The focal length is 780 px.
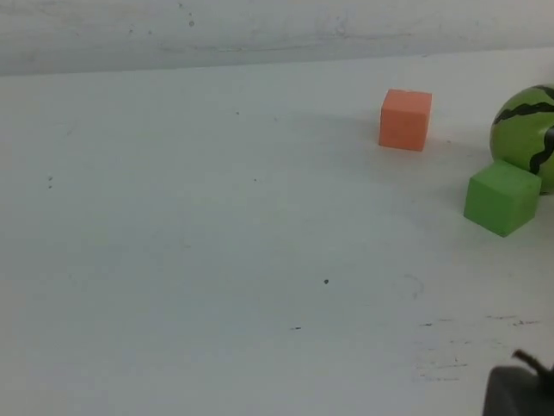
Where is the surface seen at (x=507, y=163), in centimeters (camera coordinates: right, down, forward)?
(16.2, -3.1, 55.7)

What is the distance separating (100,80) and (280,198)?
0.877 ft

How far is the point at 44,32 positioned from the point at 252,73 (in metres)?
0.214

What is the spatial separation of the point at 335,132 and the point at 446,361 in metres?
0.265

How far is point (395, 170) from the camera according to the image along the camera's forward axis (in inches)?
24.06

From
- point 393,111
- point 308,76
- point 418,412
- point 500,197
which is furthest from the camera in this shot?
point 308,76

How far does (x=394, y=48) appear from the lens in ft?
2.634

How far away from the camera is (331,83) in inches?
28.87

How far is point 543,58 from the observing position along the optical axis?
76.4 centimetres

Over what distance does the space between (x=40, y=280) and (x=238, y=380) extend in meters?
0.162

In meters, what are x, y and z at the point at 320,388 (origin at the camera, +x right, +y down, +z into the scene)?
(0.024, 0.100, 0.432)

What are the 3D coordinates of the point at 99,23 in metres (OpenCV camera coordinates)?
(-0.176, -0.183, 0.769)

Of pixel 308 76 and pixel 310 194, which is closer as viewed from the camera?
pixel 310 194

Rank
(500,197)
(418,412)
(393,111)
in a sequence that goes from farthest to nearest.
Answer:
1. (393,111)
2. (500,197)
3. (418,412)

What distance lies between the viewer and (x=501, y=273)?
50.9 centimetres

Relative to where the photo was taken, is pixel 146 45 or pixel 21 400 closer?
pixel 21 400

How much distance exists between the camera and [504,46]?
2.652ft

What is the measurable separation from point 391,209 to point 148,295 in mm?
190

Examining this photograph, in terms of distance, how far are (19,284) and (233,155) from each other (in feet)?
0.679

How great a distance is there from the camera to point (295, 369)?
44.3 centimetres

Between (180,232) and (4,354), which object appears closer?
(4,354)

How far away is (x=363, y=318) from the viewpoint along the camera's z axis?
477mm

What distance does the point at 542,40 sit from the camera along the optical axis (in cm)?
80.7
